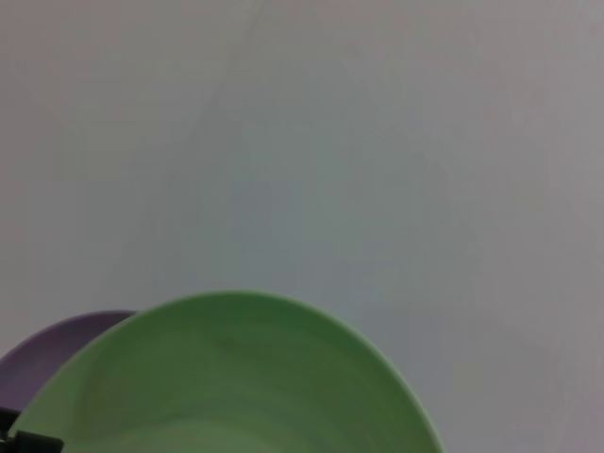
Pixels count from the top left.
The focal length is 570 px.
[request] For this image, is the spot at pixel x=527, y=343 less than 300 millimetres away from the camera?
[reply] No
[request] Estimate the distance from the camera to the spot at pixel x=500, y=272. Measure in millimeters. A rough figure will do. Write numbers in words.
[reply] Five hundred ninety-one millimetres
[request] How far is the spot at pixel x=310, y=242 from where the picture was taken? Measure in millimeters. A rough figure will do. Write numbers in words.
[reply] Six hundred twenty millimetres
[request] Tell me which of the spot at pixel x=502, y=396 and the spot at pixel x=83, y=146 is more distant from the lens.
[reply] The spot at pixel x=83, y=146
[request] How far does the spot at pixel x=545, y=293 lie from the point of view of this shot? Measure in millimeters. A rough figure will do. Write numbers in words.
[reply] Five hundred eighty-one millimetres
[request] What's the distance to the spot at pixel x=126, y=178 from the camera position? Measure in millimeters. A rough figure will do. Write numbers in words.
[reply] Six hundred fifty-seven millimetres
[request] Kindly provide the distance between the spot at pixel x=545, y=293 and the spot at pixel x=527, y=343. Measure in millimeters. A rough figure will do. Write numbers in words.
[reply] Fifty-three millimetres
